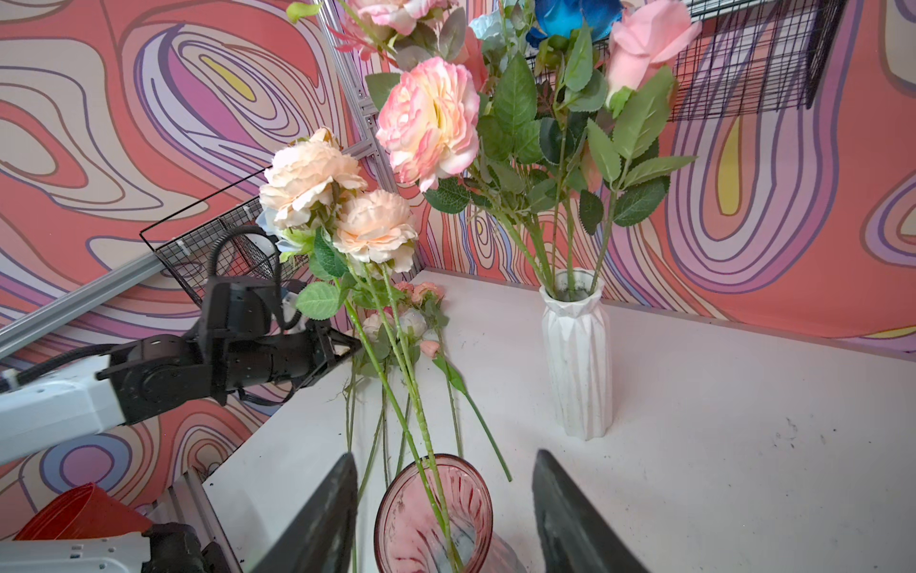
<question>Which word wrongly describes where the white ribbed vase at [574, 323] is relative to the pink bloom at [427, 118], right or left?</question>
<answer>Left.</answer>
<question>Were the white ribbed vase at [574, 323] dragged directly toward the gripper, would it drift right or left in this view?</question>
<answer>Left.</answer>
